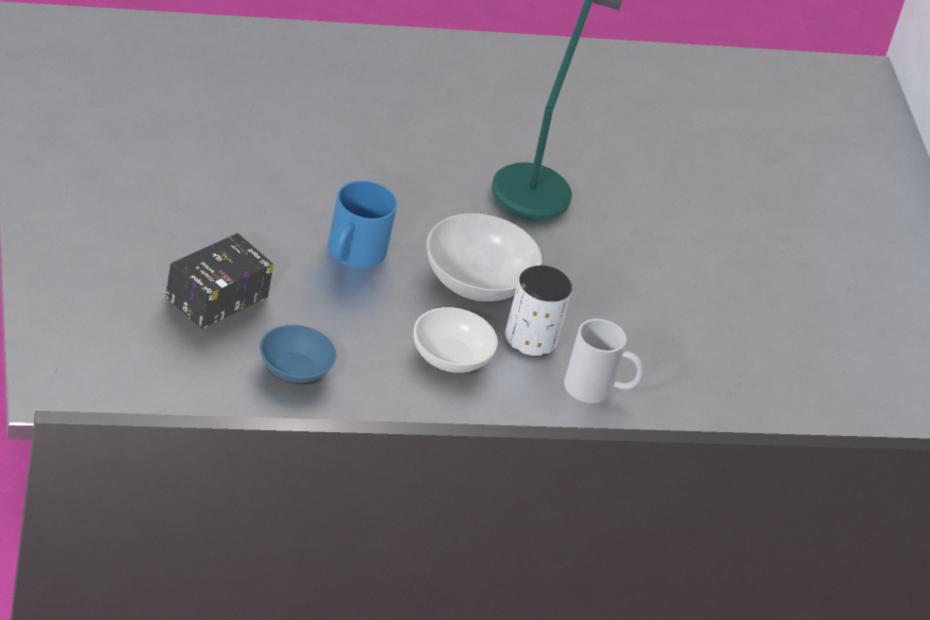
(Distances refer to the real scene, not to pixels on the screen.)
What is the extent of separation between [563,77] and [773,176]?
0.455 m

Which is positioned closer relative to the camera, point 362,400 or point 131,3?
point 362,400

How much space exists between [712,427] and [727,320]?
0.232 meters

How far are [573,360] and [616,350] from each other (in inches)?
2.72

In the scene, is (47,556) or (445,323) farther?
(445,323)

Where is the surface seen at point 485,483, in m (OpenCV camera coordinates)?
(0.024, 0.203, 3.449)

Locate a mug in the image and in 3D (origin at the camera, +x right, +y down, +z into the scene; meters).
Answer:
[599,361], at (0.181, 0.070, 3.974)

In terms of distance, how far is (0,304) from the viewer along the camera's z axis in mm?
4907

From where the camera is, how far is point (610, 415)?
158.02 inches

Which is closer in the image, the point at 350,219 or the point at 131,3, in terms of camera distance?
the point at 350,219

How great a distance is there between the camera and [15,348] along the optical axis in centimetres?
389.9

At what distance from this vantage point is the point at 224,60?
4449 mm

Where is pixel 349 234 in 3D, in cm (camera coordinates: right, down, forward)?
(-16.2, -10.5, 411.4)

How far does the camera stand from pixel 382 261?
4166mm

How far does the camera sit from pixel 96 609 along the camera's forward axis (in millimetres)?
3500

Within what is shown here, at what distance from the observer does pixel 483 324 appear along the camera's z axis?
4.055 m

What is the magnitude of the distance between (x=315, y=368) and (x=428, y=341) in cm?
17.4

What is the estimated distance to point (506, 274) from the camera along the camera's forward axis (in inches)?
164.80
